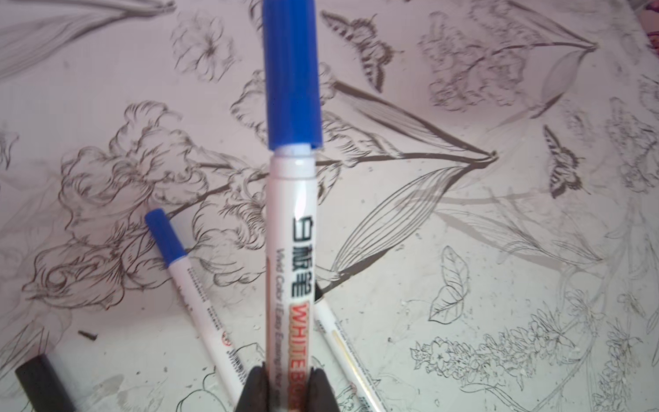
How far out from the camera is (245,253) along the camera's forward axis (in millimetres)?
204

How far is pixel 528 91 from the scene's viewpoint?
41.1cm

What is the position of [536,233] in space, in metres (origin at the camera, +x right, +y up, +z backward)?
(0.206, -0.027, -0.335)

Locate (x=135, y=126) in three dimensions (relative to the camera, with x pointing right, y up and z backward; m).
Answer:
(-0.140, 0.054, -0.197)

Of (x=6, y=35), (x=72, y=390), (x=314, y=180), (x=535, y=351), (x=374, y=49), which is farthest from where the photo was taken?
(x=374, y=49)

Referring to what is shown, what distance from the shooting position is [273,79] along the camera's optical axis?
0.069 meters

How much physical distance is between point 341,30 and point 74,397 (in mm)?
349

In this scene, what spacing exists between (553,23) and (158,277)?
0.604 m

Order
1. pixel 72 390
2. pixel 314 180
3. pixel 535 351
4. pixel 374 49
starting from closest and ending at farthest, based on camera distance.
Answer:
pixel 314 180
pixel 72 390
pixel 535 351
pixel 374 49

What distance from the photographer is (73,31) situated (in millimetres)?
198

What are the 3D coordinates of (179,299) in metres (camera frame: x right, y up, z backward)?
(-0.097, -0.056, -0.177)

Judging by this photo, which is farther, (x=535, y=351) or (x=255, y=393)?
(x=535, y=351)

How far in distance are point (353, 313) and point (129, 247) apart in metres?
0.162

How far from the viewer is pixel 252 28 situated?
26.6cm

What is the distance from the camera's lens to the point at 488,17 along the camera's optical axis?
42.9 centimetres

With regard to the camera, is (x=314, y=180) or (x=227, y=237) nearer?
(x=314, y=180)

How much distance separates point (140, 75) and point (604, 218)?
1.633 ft

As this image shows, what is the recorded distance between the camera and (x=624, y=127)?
475 millimetres

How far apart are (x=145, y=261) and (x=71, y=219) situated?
5.1 centimetres

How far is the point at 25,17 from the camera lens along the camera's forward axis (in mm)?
186

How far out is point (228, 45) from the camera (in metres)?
0.251

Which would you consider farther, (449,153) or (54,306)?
(449,153)

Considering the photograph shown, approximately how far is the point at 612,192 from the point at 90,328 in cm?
54.6
